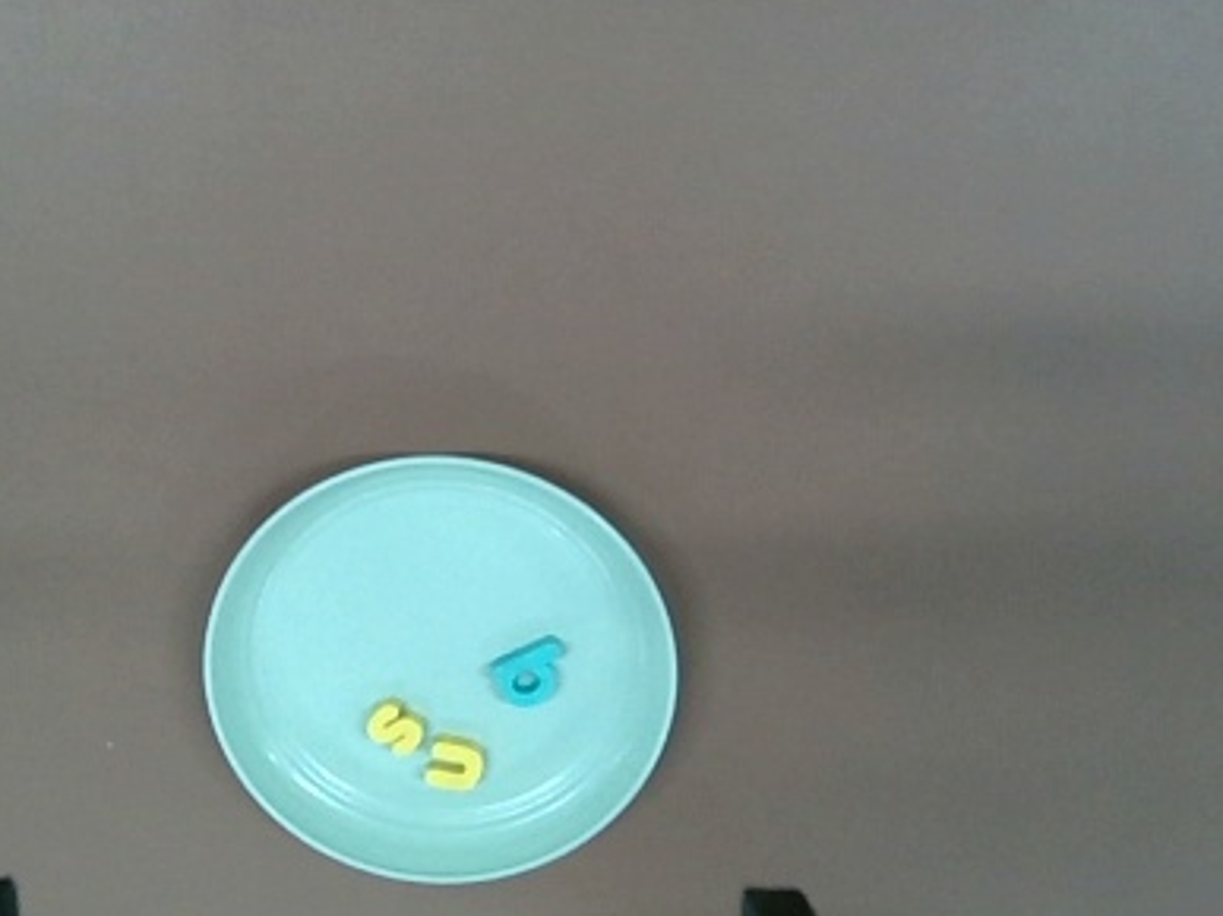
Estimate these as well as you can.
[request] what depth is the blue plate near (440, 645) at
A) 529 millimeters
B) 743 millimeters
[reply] A)
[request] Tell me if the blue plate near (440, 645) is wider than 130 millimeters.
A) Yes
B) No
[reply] A)
